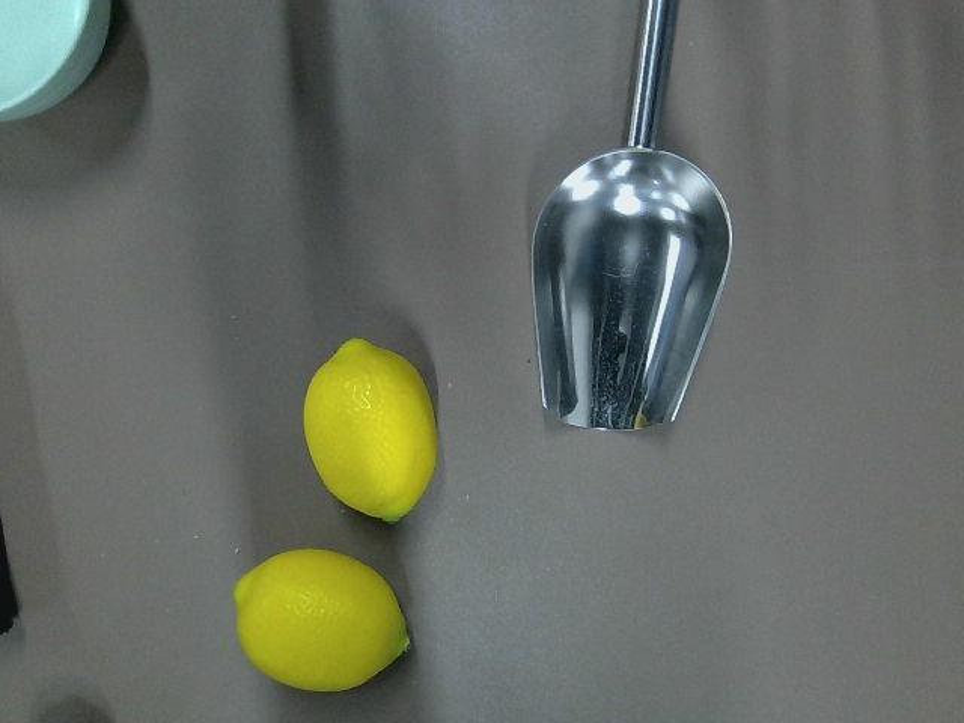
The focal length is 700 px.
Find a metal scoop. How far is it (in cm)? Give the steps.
Location: (633, 286)
Opposite edges: (631, 76), (631, 430)
Size in the image = 430 - 76 = 354 px
True size ≈ 19.0 cm
Distance from the camera = focal length · true size / size in the image = 700 · 19.0 / 354 = 37.6 cm
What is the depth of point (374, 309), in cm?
38.4
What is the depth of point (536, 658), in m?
0.397
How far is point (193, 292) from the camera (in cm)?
38.6
